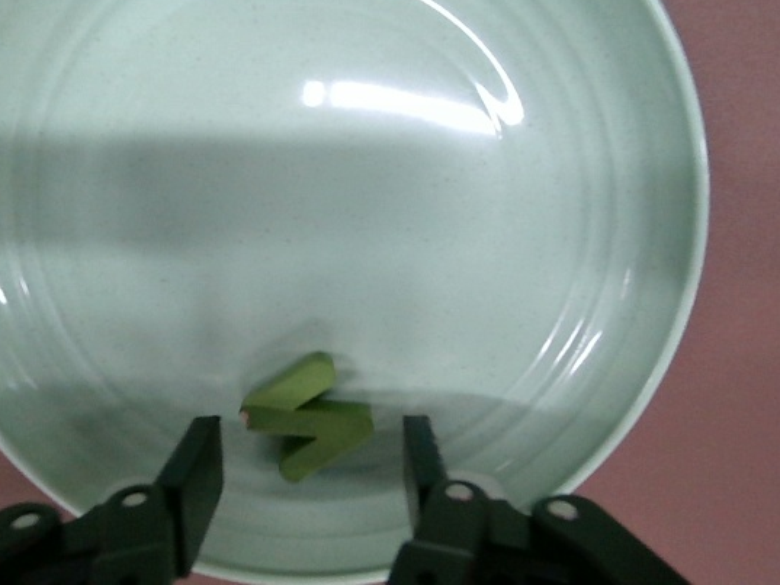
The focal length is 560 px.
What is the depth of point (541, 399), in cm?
15.7
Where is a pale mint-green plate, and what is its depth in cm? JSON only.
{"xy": [315, 179], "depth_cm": 15.6}
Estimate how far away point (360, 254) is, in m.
0.16
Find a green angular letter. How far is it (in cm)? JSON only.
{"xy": [310, 415], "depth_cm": 16.0}
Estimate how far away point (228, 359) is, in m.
0.16
